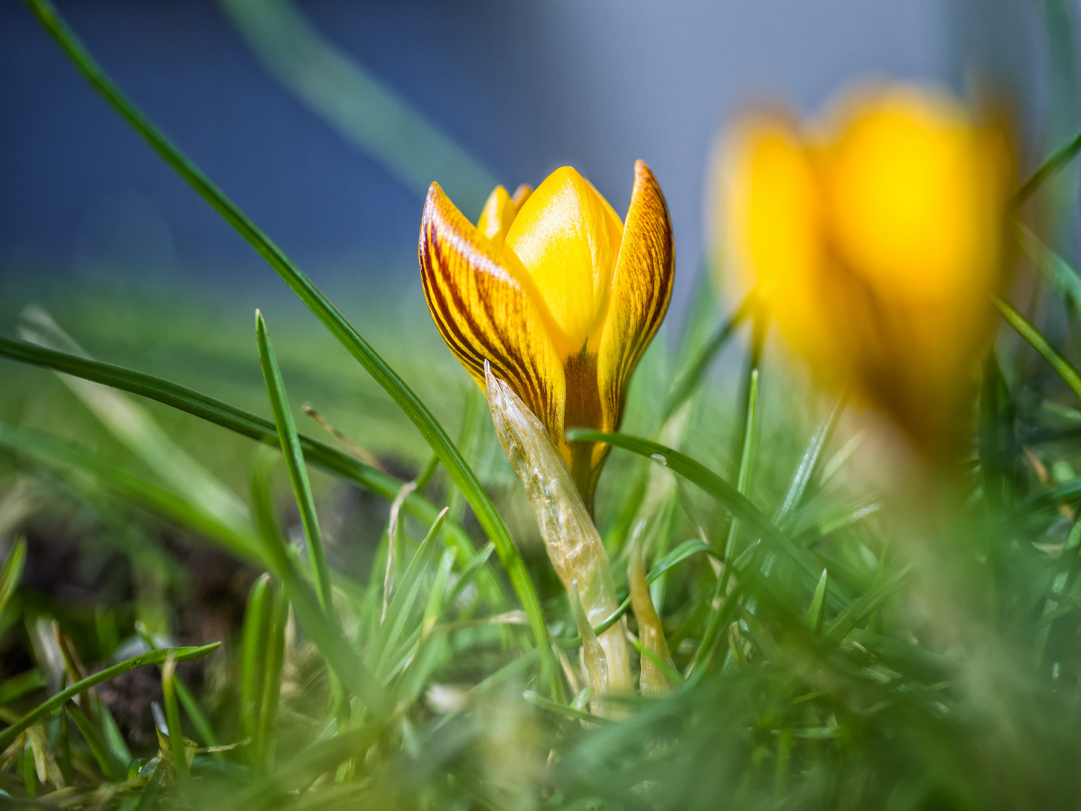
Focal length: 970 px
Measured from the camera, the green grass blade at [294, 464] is 11.0 cm away.
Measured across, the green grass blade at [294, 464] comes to 0.2 cm.
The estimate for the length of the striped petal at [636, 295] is 3.1 cm.
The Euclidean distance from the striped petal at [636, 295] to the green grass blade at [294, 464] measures 4.3 cm.
